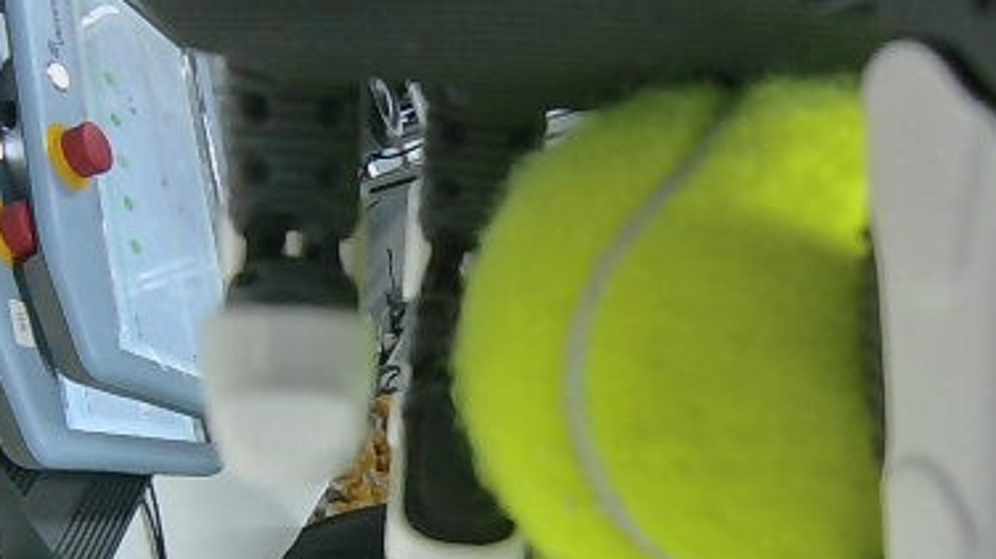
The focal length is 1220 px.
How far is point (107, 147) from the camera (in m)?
0.652
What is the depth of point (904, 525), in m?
0.094
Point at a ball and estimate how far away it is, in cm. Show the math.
Position in the image: (663, 377)
Edge pixels: (457, 381), (867, 365)
Size in the image = sqrt((867 - 457)^2 + (381 - 365)^2) = 410 px
Real size: about 3.8 cm
Distance = focal length * real size / size in the image = 1220 * 3.8 / 410 = 11.3 cm
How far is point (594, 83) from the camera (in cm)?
10.6
